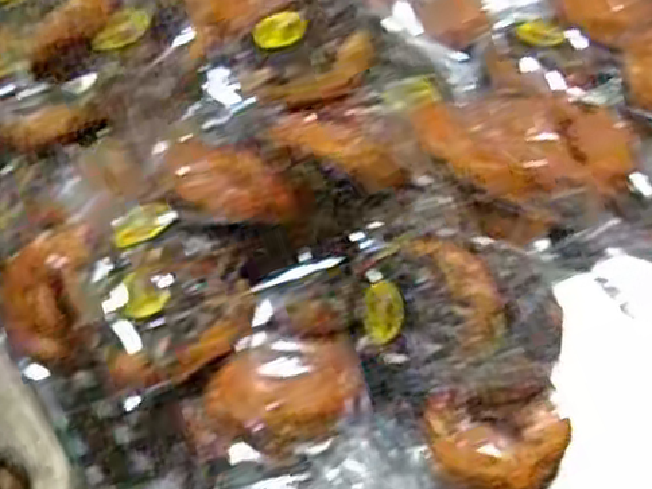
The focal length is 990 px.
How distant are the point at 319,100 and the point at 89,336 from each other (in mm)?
229

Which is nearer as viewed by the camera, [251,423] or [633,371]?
[251,423]

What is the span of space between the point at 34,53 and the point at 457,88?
322 millimetres

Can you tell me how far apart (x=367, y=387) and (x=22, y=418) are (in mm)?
226

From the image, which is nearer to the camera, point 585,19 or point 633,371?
point 633,371

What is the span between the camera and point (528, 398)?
0.67m

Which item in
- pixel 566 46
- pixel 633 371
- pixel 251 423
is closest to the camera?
pixel 251 423

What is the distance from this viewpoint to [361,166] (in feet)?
2.19

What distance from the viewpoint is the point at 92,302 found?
2.226 ft

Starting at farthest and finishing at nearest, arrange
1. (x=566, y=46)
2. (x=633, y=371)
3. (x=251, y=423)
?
(x=566, y=46) → (x=633, y=371) → (x=251, y=423)

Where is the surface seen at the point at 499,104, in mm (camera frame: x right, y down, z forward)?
(134, -108, 758)

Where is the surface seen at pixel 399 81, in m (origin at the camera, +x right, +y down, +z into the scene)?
(0.058, -0.126, 0.767)

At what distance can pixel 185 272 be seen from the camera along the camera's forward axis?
2.125ft

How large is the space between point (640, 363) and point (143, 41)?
440 millimetres

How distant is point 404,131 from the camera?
0.67 meters

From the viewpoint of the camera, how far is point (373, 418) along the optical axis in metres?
0.67

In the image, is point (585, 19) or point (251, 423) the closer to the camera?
point (251, 423)

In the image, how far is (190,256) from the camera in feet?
2.13

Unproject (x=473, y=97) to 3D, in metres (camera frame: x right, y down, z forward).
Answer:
(0.118, -0.117, 0.783)

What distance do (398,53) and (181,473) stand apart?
0.36m

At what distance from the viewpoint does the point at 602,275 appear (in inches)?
30.44

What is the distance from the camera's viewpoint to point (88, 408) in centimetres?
71.3

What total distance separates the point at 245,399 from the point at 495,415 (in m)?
0.17
